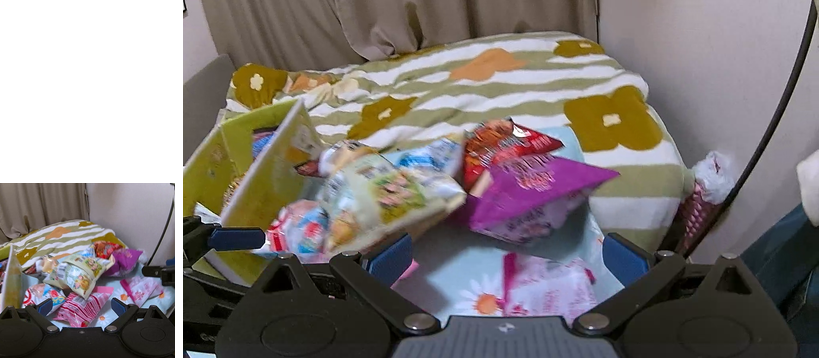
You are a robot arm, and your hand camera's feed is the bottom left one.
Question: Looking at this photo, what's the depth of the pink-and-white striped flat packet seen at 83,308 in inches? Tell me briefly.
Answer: Looks like 7.1 inches.

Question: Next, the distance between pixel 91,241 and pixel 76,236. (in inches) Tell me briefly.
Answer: Around 6.7 inches.

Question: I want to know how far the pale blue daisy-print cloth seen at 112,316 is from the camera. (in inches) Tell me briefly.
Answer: The pale blue daisy-print cloth seen at 112,316 sits about 9.0 inches away.

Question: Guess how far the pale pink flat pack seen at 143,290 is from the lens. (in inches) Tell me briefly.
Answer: 9.6 inches from the camera.

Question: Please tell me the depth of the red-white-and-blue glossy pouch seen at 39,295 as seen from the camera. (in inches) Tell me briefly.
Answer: It's 8.0 inches away.

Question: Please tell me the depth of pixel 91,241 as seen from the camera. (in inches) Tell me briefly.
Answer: That's 32.0 inches.

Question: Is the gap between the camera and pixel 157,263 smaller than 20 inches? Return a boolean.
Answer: False

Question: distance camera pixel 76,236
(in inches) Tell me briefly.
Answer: 35.0 inches or so.

